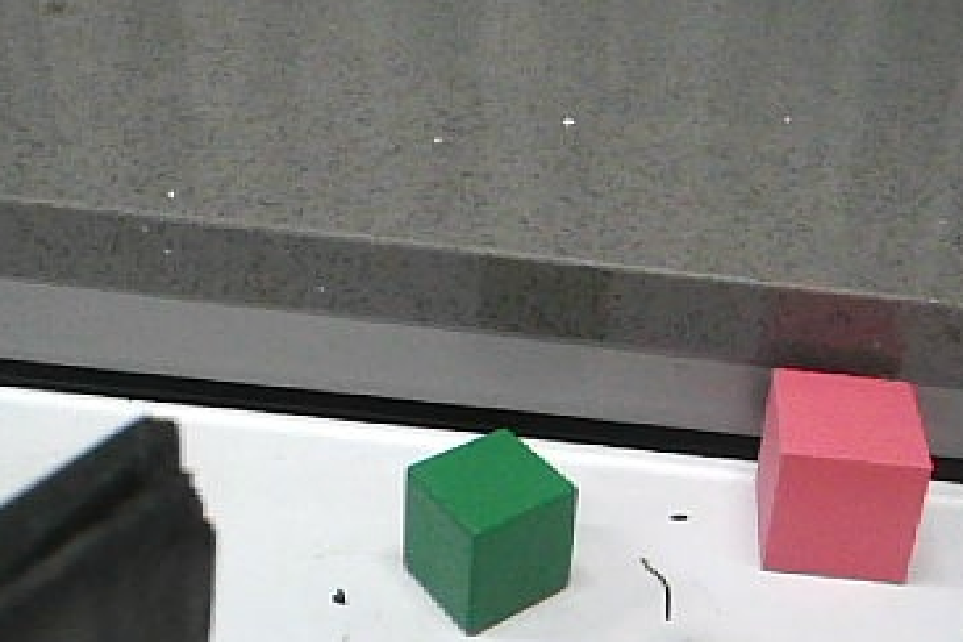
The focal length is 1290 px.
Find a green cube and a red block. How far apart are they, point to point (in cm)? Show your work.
Green cube: at (493, 514), depth: about 47.4 cm
Red block: at (843, 456), depth: about 50.6 cm
Offset in the image plane: about 13.5 cm
Depth offset = 50.6 - 47.4 = 3.2 cm
Total distance = sqrt(offset in the image plane^2 + depth offset^2) = sqrt(13.5^2 + 3.2^2) = 13.9 cm
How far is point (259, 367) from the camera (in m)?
0.59
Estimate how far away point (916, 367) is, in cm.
56.8
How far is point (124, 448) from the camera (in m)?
0.10
